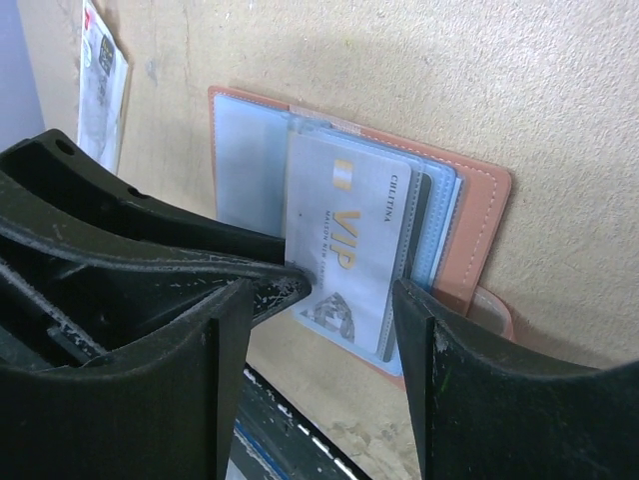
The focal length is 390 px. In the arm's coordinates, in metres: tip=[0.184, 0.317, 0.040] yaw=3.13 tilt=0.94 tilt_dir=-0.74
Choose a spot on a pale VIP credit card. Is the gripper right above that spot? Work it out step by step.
Pale VIP credit card: at (346, 194)
Going straight down, the gripper lands at: (356, 273)
Gap right in the picture ~ -0.004 m
Gap up in the picture ~ 0.032 m
Picture right, in the arm's axes = (cos(yaw), sin(yaw)) = (cos(3.13), sin(3.13)) = (-1.000, 0.012)
Picture up, in the arm's axes = (-sin(yaw), cos(yaw)) = (-0.012, -1.000)
Move = gap right * picture right + gap up * picture up = -0.004 * (-1.000, 0.012) + 0.032 * (-0.012, -1.000) = (0.004, -0.032) m
Target = tip + move = (0.184, 0.317) + (0.004, -0.032) = (0.188, 0.285) m
Length of the move = sqrt(0.004**2 + (-0.032)**2) = 0.032 m
Lined up (within 0.02 m)? 0.032 >= 0.02, so no
